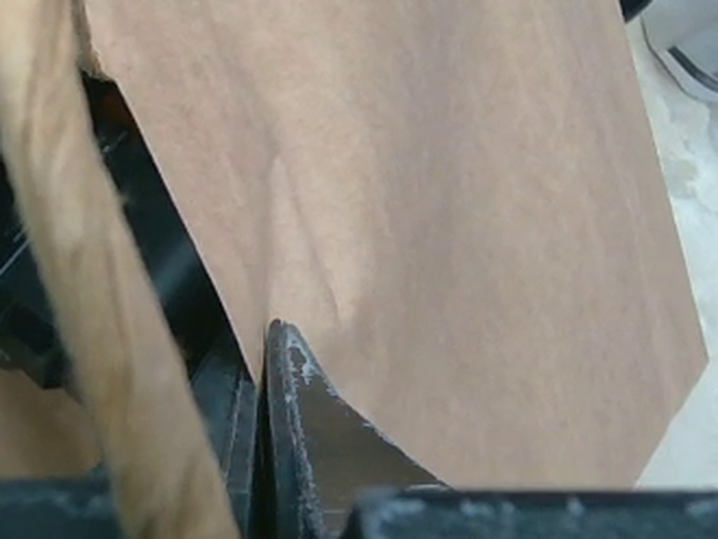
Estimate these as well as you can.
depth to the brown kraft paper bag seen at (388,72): 19 centimetres
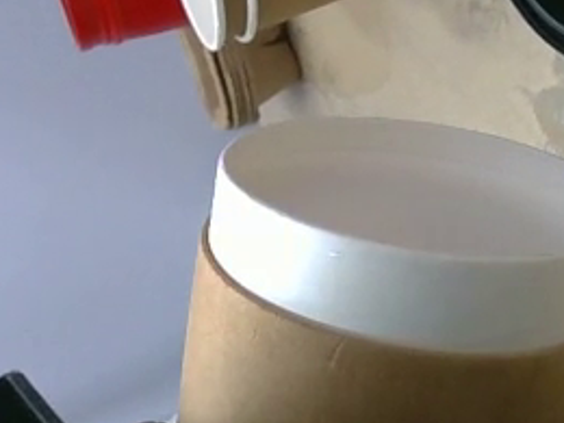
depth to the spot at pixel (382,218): 11 centimetres
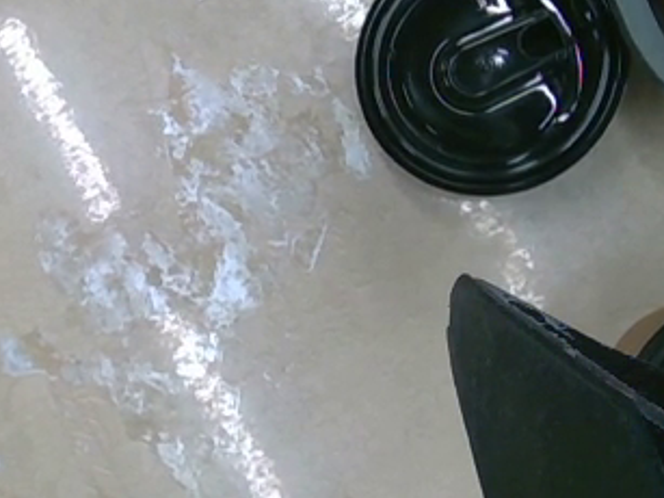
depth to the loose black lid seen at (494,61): 31 centimetres
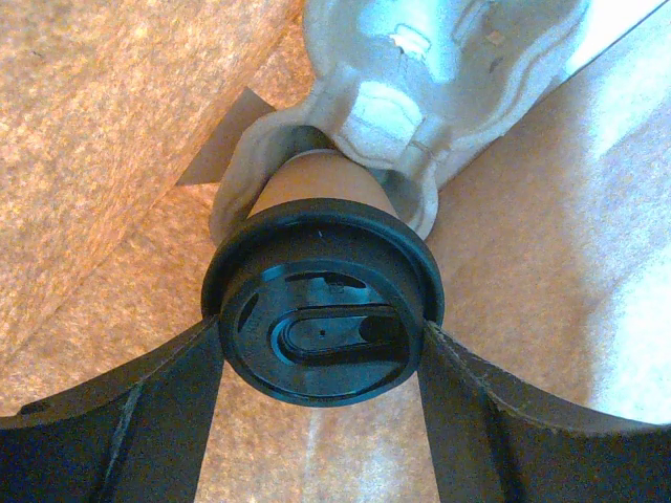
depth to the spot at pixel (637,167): 18 centimetres
